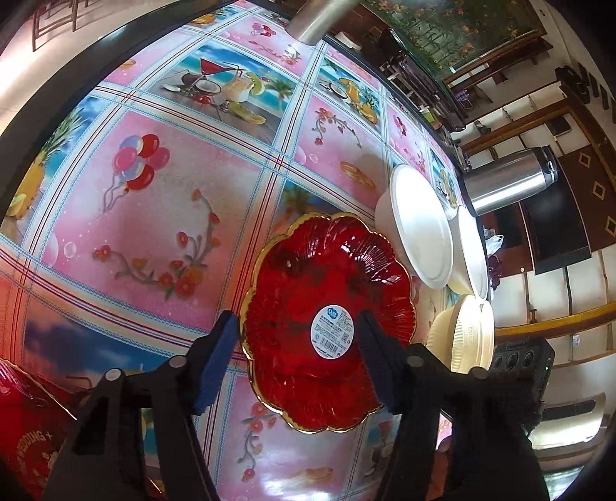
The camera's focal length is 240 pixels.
Query: How much depth separates pixel x=427, y=369 from pixel x=259, y=172?
A) 0.197 m
B) 0.108 m
Result: B
Query: Not the pixel distance, the real one: how far is pixel x=474, y=124 from pixel x=486, y=308?
A) 2.074 m
B) 1.336 m
C) 3.218 m
Result: C
Query: Pixel x=474, y=124 or pixel x=336, y=402: which one is farther away from the camera?
A) pixel x=336, y=402
B) pixel x=474, y=124
Result: B
Query: Along the viewing direction, how far away is pixel x=328, y=336?
A) 0.096 m
B) 0.175 m
Result: B
Query: How far is it from pixel x=427, y=369 over to pixel x=410, y=204?
A) 0.148 m
B) 0.228 m
Result: B
Query: Pixel x=486, y=308 or pixel x=410, y=204: which one is farther away from the camera?
A) pixel x=486, y=308
B) pixel x=410, y=204
Result: A
